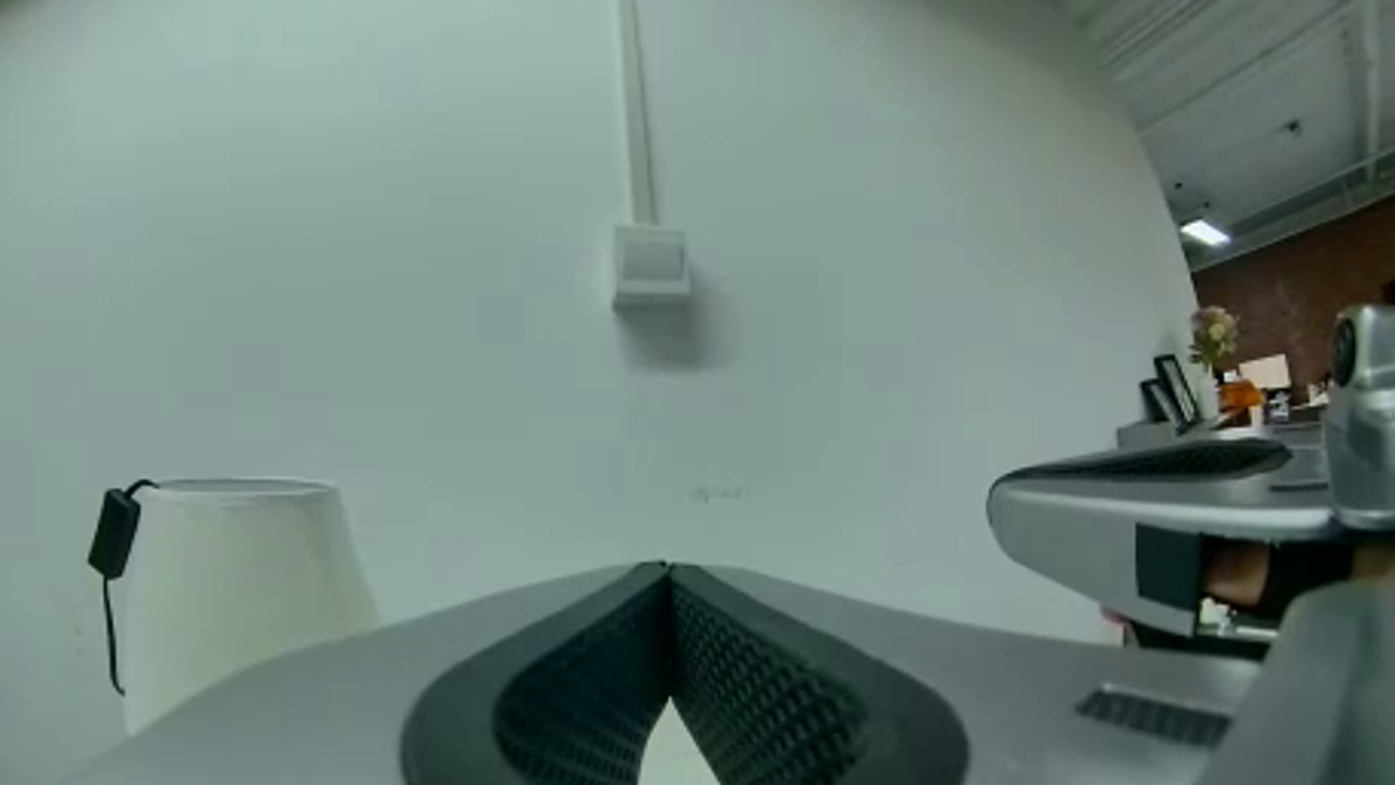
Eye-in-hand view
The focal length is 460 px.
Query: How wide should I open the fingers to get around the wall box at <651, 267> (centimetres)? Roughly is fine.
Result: 8
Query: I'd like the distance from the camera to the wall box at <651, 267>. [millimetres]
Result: 497
